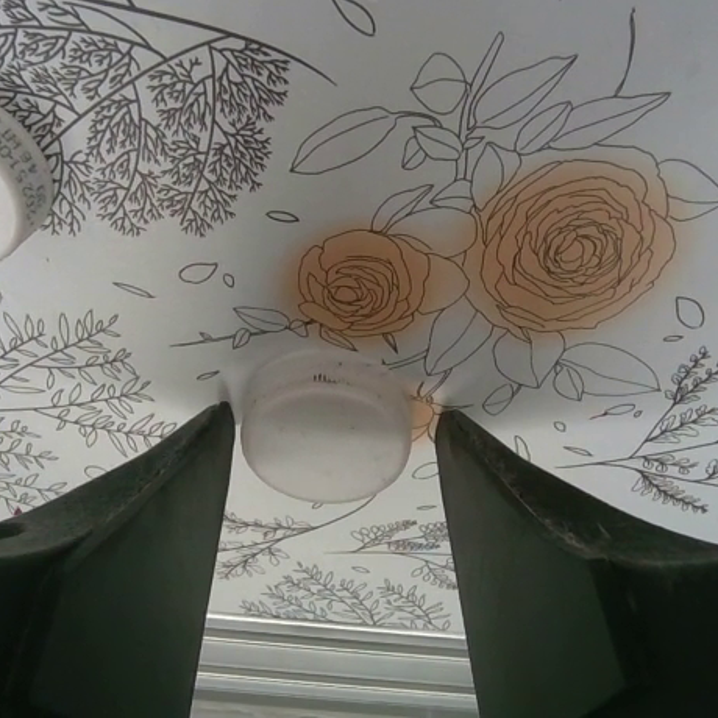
Give the distance from the end effector fingertips to the white bottle cap at (320, 437). I need it in centimetres. A rough figure will do. Tell me briefly.
Answer:
1 centimeter, roughly.
